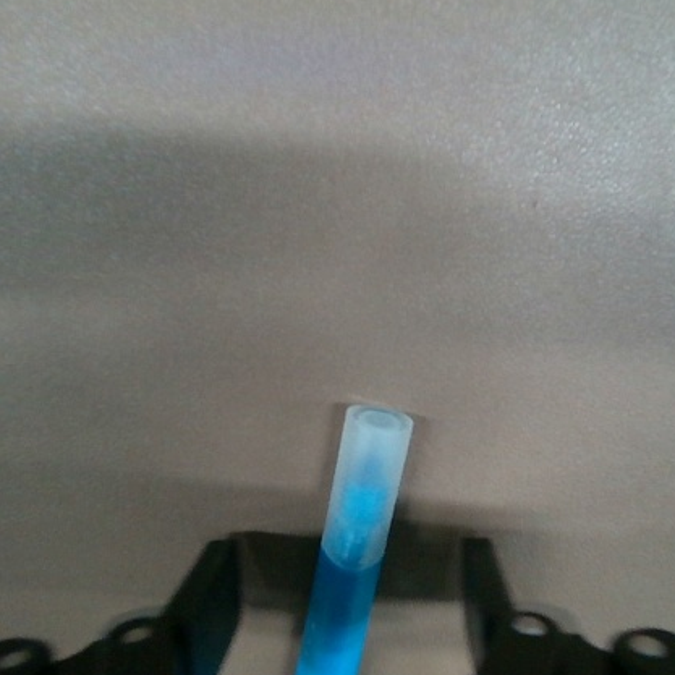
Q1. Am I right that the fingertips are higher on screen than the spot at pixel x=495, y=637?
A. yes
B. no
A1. A. yes

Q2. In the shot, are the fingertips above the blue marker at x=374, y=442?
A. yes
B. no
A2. B. no

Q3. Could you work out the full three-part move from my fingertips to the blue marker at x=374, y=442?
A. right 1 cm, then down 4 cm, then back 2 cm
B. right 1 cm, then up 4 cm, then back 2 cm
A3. B. right 1 cm, then up 4 cm, then back 2 cm

